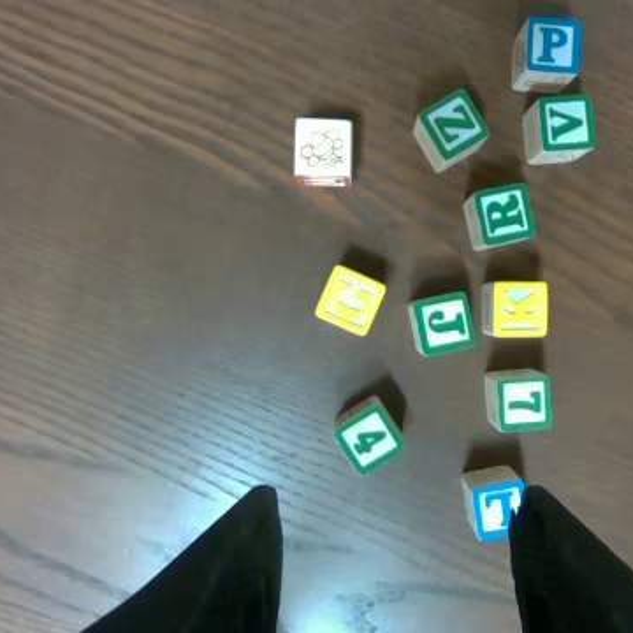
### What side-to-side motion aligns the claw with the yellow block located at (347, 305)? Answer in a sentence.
Taken left-right from the claw, the yellow block located at (347, 305) is located 24 millimeters to the left.

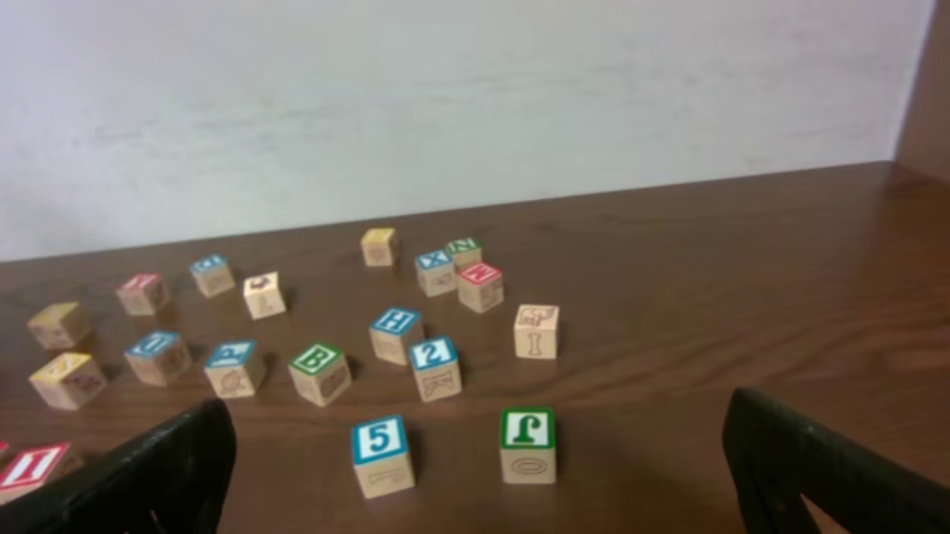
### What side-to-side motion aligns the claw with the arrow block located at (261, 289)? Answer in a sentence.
Taken left-right from the claw, the arrow block located at (261, 289) is located 193 millimeters to the left.

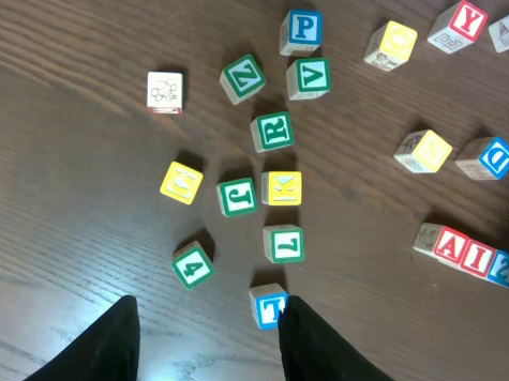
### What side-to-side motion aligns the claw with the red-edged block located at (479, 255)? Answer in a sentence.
Taken left-right from the claw, the red-edged block located at (479, 255) is located 259 millimeters to the right.

